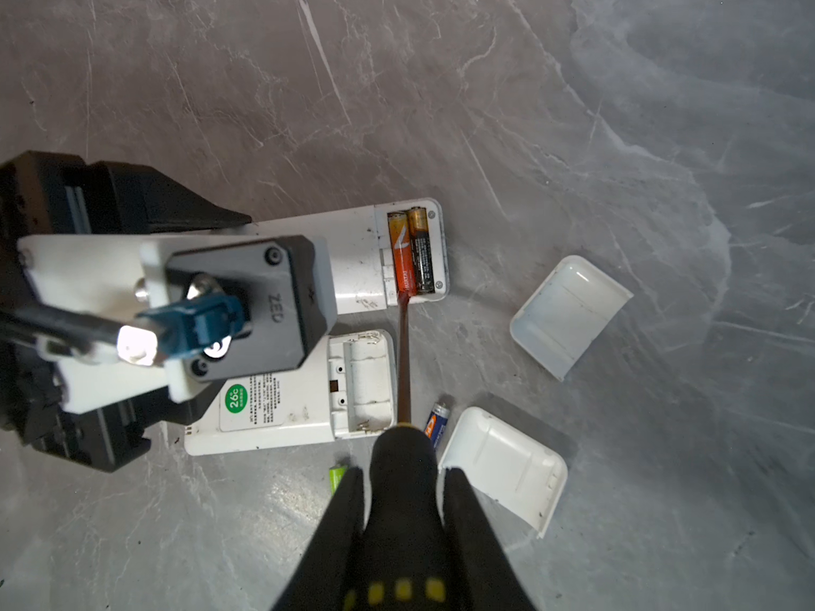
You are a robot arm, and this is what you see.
From the lens, the dark battery at pixel column 417, row 214 is about 19.9 centimeters away.
The distance from the camera to the white lid at pixel column 577, row 300 is 19.4 centimeters.
